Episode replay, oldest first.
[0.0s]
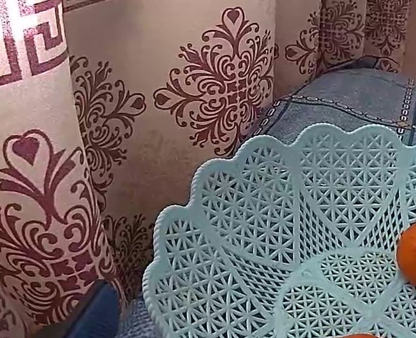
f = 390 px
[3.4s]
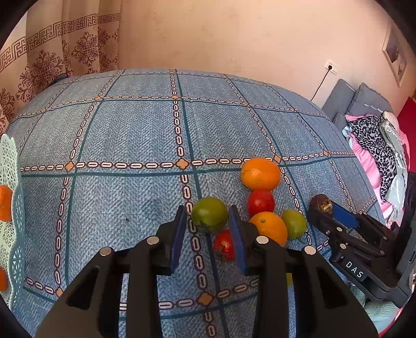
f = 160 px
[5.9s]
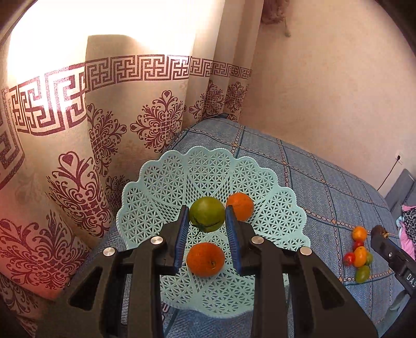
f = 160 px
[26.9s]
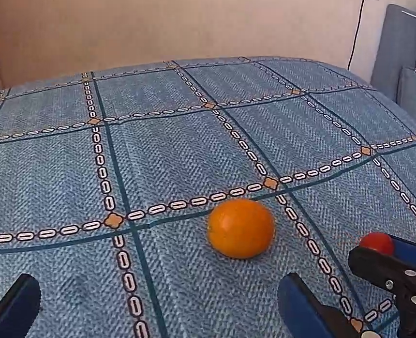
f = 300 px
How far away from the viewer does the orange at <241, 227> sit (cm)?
Looks like 17.5 centimetres.
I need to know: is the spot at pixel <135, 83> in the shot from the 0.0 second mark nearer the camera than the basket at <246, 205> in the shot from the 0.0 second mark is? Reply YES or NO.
NO
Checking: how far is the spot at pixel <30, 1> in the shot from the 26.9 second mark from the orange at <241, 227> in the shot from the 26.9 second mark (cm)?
Somewhere around 97.5 centimetres.
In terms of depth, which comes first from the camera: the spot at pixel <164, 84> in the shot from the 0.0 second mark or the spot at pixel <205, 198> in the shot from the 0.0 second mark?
That would be the spot at pixel <205, 198> in the shot from the 0.0 second mark.
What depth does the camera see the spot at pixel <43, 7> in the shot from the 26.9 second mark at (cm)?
I'd say 75.0 centimetres.
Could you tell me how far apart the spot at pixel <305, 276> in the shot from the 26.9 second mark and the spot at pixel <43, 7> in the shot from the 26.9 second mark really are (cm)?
My estimate is 100.4 centimetres.
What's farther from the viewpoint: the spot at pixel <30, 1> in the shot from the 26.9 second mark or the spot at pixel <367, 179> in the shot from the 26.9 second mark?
The spot at pixel <30, 1> in the shot from the 26.9 second mark is deeper.
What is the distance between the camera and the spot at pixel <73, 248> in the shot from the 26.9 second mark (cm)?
Roughly 17.2 centimetres from the viewpoint.
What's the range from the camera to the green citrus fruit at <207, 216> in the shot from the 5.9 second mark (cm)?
Its depth is about 11.8 centimetres.
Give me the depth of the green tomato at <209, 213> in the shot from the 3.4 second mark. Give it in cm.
It's 11.5 centimetres away.
